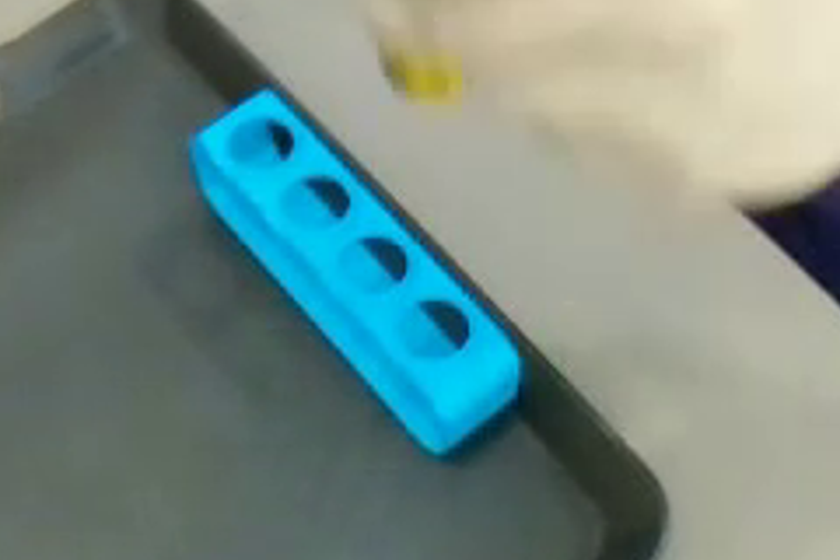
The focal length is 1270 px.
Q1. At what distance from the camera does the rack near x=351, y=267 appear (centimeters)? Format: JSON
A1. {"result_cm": 50.7}

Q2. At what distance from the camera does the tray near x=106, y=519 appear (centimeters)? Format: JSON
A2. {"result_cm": 53.7}

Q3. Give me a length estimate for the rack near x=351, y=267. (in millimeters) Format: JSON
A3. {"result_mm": 178}

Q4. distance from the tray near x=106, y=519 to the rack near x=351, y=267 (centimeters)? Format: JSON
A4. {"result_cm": 15.0}

